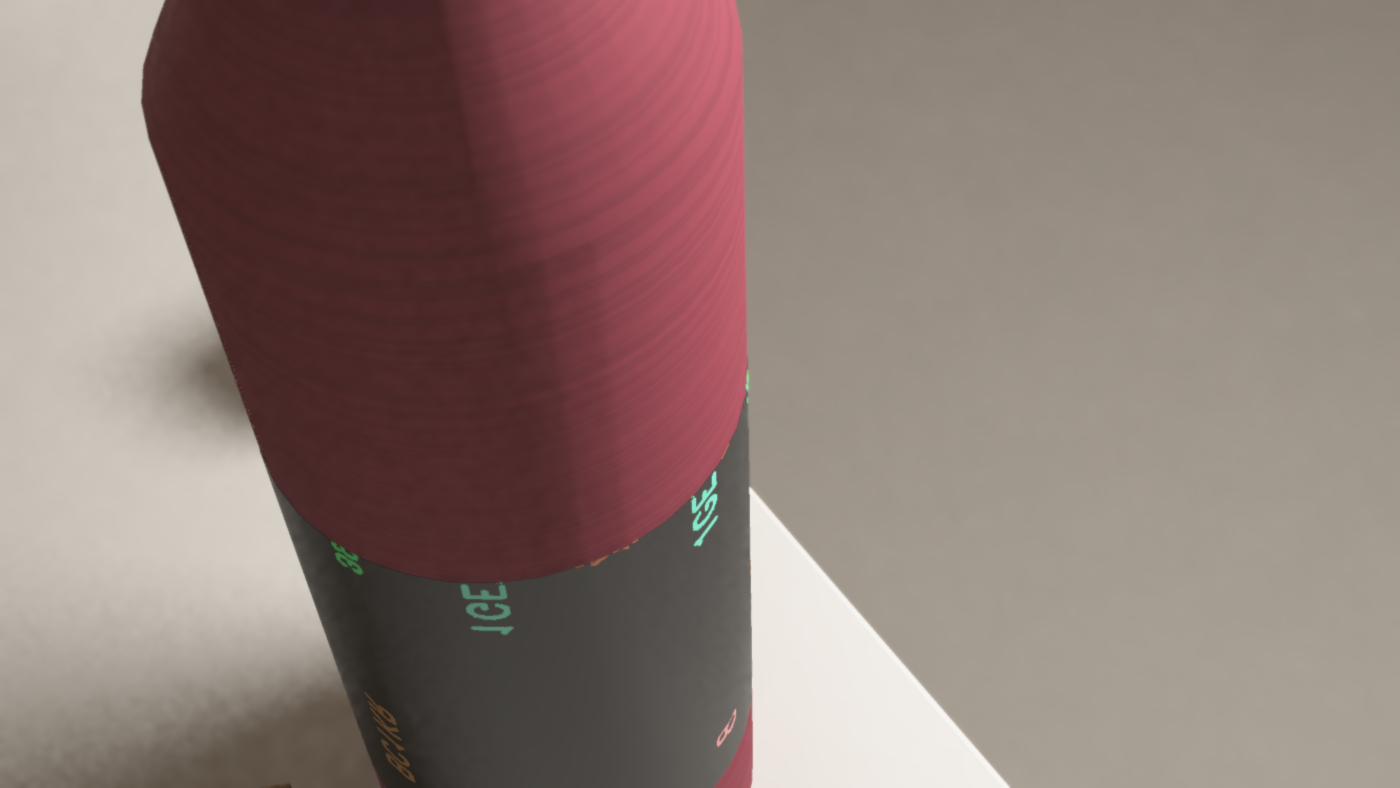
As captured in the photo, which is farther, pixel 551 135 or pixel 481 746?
pixel 481 746

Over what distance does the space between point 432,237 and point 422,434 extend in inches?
1.64

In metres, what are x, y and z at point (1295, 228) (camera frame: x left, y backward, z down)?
(-0.437, -1.459, -0.121)

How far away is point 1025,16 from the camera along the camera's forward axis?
63.06 inches

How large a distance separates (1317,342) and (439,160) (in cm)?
123.0

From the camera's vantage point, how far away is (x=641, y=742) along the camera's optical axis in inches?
15.23

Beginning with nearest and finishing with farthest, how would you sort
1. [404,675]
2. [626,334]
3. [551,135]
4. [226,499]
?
[551,135] < [626,334] < [404,675] < [226,499]

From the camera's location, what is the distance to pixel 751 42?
159.3 cm

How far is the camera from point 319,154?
0.260 metres

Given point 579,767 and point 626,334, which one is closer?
point 626,334

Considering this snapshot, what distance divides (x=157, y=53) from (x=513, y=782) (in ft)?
0.552

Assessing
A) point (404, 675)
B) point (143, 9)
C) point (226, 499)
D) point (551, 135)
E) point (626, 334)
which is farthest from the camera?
point (143, 9)

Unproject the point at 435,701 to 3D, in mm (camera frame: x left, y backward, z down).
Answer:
(49, -366, 57)

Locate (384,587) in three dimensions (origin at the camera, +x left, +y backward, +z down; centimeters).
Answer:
(5.3, -33.6, 3.3)

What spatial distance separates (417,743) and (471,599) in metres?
0.066

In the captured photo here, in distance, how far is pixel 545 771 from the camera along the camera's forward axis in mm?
384

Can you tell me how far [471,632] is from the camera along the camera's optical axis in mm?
341

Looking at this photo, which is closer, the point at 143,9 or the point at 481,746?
the point at 481,746

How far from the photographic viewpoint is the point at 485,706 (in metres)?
0.363

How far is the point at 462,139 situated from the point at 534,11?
0.019m

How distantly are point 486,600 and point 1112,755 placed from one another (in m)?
0.943

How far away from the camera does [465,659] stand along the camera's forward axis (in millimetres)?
349

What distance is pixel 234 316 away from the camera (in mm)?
293
